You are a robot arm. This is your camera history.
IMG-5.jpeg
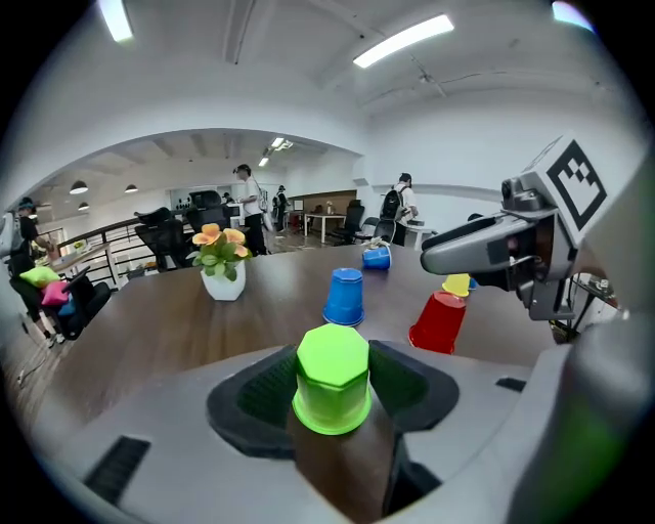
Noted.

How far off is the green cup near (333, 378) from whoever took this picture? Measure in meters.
0.09 meters.
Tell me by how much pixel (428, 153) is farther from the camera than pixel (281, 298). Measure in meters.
1.61 meters.
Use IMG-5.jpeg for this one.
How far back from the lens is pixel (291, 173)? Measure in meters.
4.90 meters.
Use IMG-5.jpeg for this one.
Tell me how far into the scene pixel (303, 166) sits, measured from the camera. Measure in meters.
4.66 meters.
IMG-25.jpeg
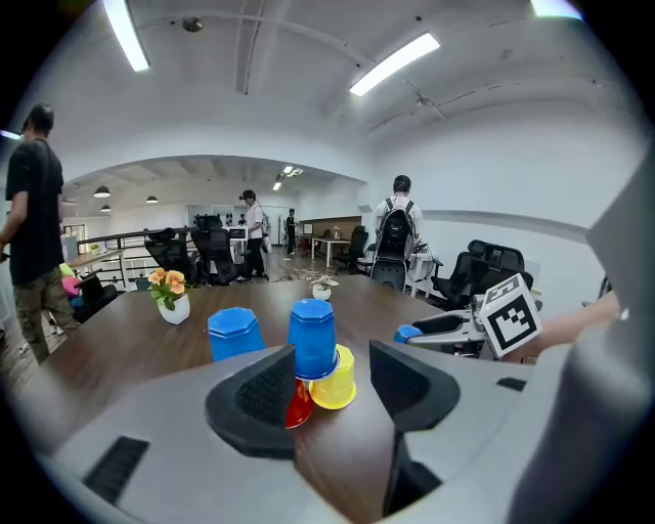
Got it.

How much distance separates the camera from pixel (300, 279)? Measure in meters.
3.01 meters.
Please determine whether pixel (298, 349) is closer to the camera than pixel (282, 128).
Yes.
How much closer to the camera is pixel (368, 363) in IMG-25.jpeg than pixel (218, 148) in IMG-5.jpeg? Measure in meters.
3.21 meters.
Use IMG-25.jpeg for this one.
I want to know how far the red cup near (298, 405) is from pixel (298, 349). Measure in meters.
0.09 meters.
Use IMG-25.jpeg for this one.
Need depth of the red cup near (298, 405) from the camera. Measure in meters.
0.16 meters.
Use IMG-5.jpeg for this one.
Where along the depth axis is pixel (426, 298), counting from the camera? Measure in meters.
0.31 meters.
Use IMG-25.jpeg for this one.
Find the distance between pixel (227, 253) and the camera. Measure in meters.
1.57 meters.
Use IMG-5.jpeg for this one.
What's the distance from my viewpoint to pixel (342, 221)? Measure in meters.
3.91 meters.
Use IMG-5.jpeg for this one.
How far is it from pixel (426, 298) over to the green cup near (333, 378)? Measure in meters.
0.31 meters.
